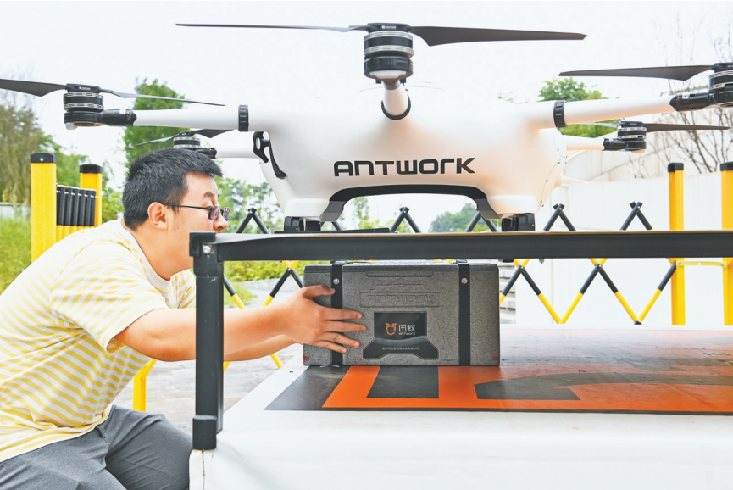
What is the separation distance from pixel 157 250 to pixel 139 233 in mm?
64

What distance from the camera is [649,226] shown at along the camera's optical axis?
3.17 m

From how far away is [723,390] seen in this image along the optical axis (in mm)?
1113

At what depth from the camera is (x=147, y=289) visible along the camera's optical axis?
3.64 feet

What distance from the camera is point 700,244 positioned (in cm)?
88

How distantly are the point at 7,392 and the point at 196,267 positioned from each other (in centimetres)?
65

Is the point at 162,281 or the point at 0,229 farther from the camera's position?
the point at 0,229

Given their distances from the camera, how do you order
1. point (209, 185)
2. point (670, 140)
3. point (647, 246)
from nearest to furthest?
point (647, 246)
point (209, 185)
point (670, 140)

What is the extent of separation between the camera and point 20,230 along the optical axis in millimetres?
7355

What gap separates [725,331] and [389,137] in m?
1.39

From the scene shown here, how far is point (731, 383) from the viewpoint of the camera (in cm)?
116

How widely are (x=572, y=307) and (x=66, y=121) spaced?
2740 mm

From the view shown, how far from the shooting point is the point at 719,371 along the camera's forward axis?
1279 millimetres

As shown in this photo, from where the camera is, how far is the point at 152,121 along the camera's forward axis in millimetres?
1485

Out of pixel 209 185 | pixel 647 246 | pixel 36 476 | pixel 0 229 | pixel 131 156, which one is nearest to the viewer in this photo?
pixel 647 246

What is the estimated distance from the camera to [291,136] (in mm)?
1417

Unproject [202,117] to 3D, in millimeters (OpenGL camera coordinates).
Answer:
(-446, 346, -1454)

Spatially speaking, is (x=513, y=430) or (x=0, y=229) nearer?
(x=513, y=430)

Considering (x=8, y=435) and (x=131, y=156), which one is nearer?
(x=8, y=435)

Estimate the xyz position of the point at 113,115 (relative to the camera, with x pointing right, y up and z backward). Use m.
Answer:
(-0.69, 0.35, -1.47)

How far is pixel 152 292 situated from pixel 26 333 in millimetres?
353

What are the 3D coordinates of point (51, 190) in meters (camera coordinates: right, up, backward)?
(-1.11, 0.19, -1.89)

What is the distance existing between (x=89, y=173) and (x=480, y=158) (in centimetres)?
170
